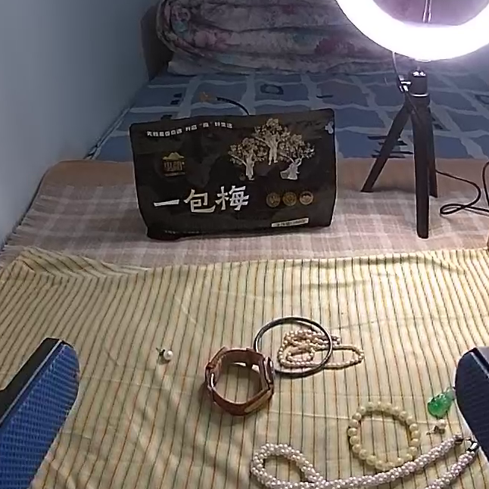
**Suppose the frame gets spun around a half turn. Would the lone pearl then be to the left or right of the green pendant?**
right

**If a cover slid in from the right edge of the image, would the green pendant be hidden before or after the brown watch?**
before

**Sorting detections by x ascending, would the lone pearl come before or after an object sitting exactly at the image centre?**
before

